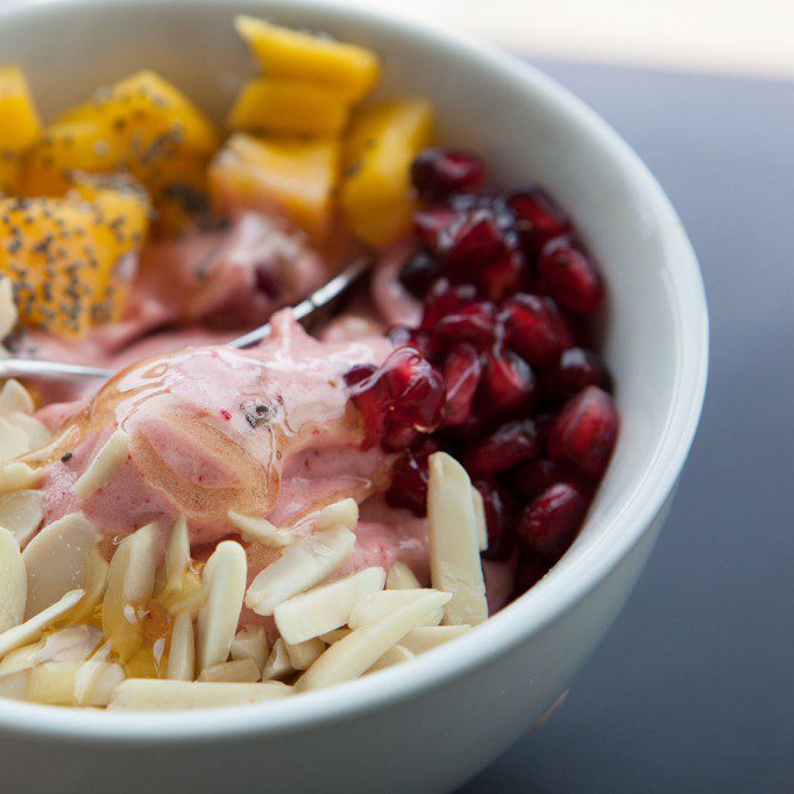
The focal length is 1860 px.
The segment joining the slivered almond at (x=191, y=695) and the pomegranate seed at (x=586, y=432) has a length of 6 cm.
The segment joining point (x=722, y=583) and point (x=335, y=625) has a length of 8 cm.
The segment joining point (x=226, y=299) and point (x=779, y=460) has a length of 9 cm.
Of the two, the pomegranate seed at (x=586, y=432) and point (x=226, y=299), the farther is point (x=226, y=299).
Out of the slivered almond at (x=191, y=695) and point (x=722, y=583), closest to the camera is the slivered almond at (x=191, y=695).
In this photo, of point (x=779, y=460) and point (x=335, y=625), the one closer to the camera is point (x=335, y=625).
